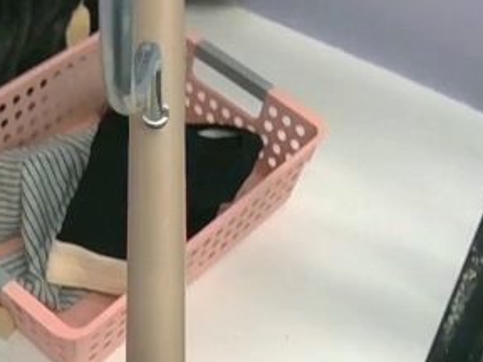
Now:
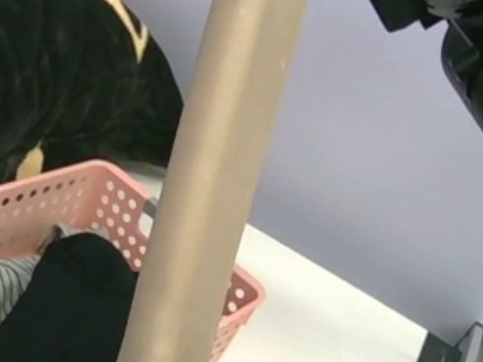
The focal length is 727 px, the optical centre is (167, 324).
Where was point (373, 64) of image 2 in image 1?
out of view
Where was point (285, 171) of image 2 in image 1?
out of view
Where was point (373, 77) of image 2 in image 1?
out of view
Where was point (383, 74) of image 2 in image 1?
out of view
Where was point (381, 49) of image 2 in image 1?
out of view
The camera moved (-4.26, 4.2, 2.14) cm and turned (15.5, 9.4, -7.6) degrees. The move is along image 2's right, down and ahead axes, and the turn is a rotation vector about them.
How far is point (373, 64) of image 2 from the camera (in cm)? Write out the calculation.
Same point in image 1: out of view, so can't triangulate
Depth ≈ 73.8 cm
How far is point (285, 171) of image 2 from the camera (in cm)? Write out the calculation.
Same point in image 1: out of view, so can't triangulate
Depth ≈ 83.7 cm
